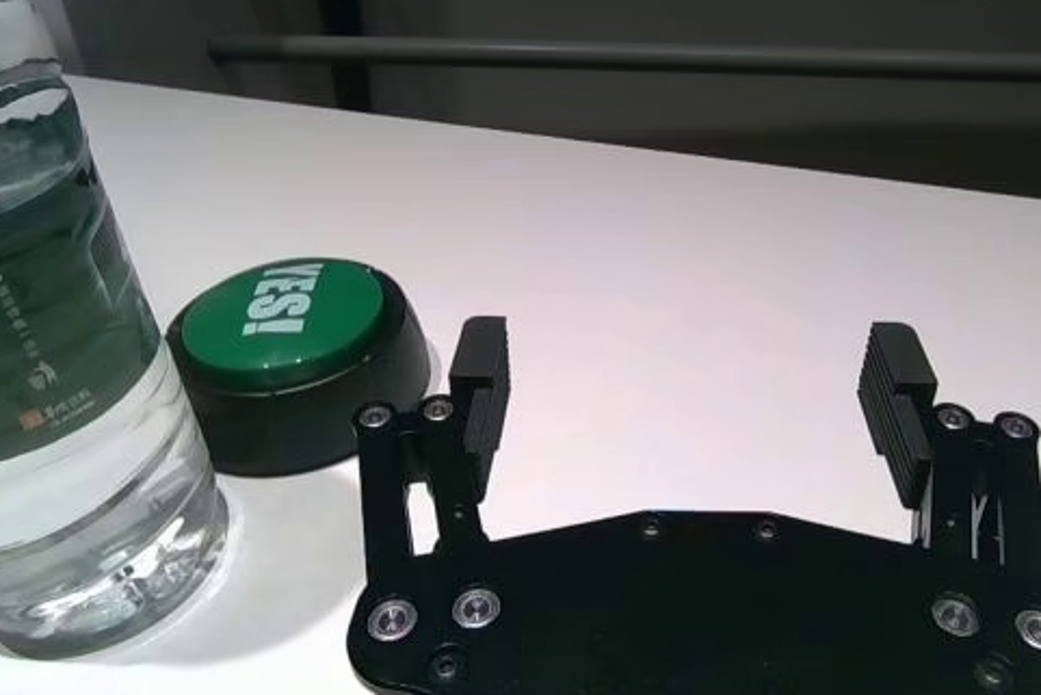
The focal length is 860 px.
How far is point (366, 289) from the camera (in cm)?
26.9
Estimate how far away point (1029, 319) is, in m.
0.322
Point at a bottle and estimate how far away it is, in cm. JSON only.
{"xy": [78, 509], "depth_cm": 18.9}
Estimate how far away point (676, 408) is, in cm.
28.1
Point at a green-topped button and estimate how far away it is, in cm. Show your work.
Pixel: (286, 325)
Edge pixels: (185, 346), (384, 303)
Size in pixels = sqrt((384 - 185)^2 + (346 - 303)^2) = 204 px
Physical size: about 5.9 cm
Depth = focal length * physical size / size in pixels = 860 * 5.9 / 204 = 24.9 cm
